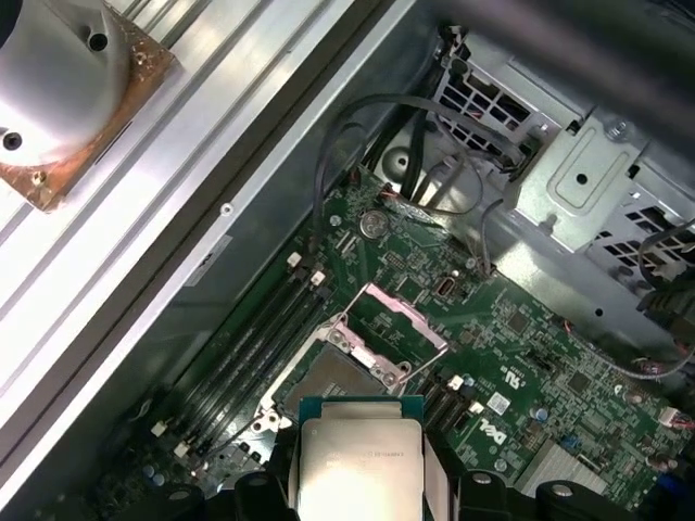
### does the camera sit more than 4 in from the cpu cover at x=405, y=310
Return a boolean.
true

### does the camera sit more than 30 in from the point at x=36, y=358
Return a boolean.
false

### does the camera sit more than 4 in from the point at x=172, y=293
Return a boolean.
true

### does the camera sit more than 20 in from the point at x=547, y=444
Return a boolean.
false

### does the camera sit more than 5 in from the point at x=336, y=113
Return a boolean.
true

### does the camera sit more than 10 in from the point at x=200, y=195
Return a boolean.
false

